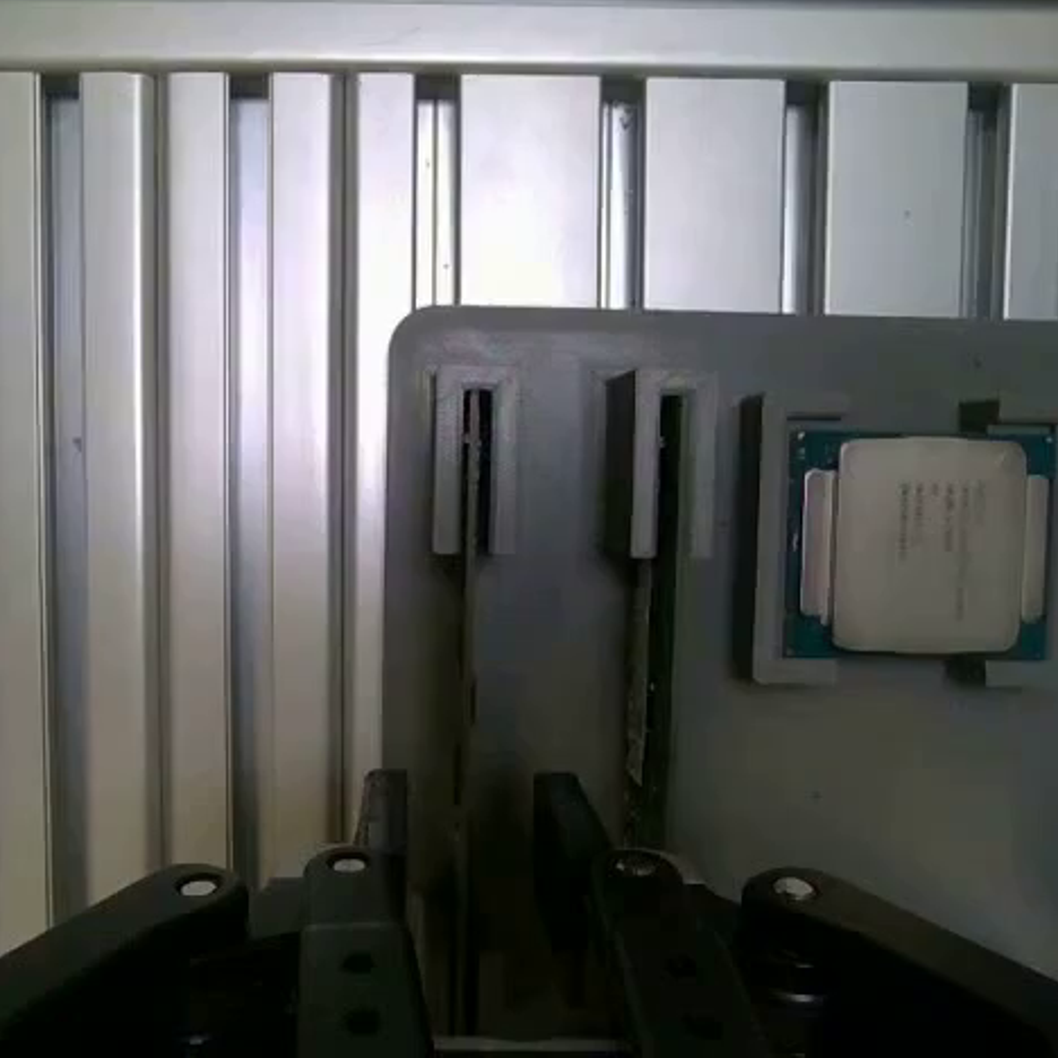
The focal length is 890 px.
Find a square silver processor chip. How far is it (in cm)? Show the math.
Location: (932, 505)
Opposite edges: (929, 437), (929, 652)
Size in the image = 652 - 437 = 215 px
True size ~ 4.2 cm
Depth = focal length * true size / size in the image = 890 * 4.2 / 215 = 17.4 cm
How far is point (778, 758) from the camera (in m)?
0.19
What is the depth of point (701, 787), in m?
0.19
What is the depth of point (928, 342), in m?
0.18
